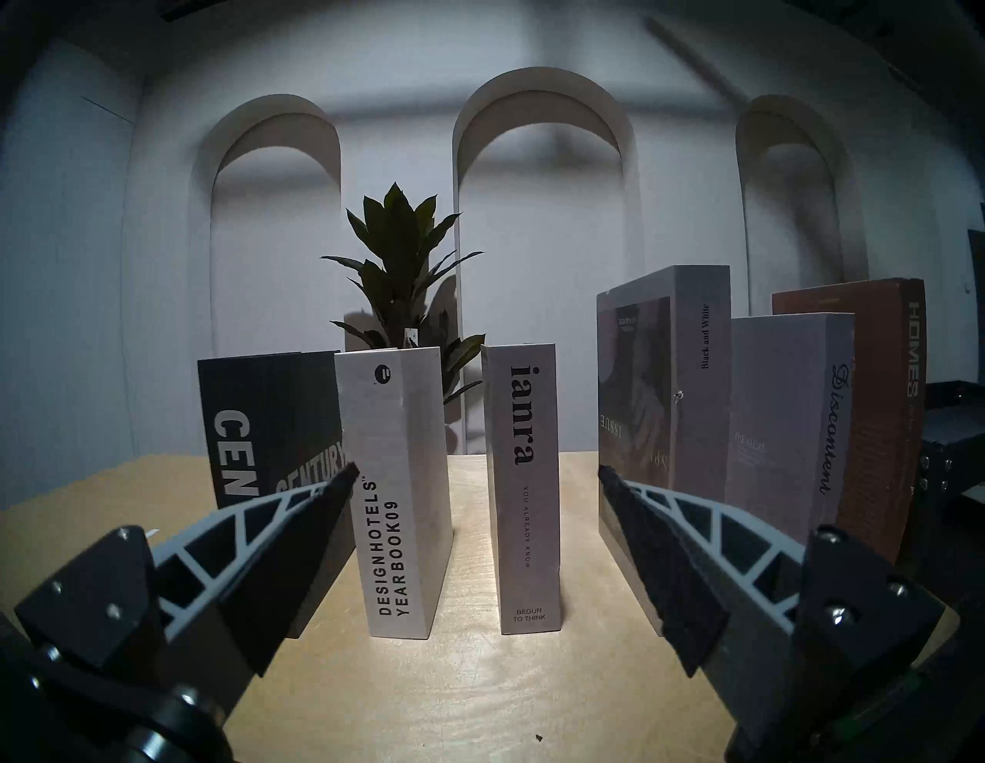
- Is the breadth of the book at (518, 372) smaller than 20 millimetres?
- no
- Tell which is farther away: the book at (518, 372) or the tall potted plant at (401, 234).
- the tall potted plant
